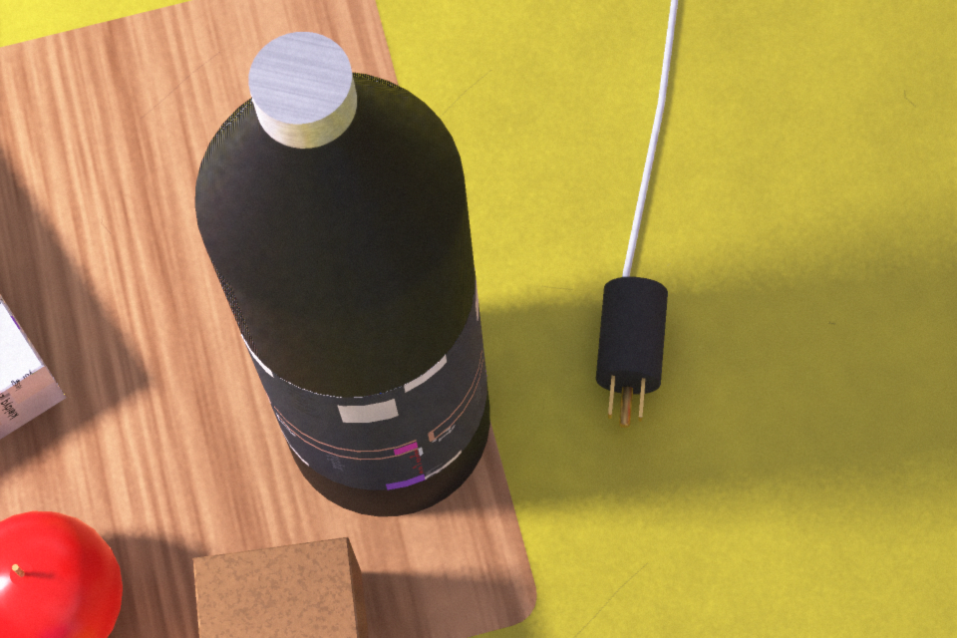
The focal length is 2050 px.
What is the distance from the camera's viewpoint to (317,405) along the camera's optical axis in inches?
29.00

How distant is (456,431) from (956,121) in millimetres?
285

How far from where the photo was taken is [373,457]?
788 mm

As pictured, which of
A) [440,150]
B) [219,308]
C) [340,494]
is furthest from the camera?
[219,308]

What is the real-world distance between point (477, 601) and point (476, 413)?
0.086m

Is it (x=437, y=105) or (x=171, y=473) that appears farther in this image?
(x=437, y=105)

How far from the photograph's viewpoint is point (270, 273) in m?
0.643

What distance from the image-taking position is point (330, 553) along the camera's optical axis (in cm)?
80.4

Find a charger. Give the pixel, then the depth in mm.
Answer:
[631, 341], 858 mm

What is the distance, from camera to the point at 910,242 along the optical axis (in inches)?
35.53

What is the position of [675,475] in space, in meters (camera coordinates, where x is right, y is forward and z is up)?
(0.083, 0.869, -0.066)

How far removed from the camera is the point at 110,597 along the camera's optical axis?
0.818m

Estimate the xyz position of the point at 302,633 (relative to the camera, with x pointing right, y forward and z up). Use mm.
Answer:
(-68, 793, -121)

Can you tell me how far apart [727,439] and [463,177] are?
0.255 metres

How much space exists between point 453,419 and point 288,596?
3.73 inches

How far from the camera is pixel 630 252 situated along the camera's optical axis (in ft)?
2.962

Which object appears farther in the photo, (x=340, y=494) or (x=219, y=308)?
(x=219, y=308)

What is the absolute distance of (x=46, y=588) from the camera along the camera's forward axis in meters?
0.801
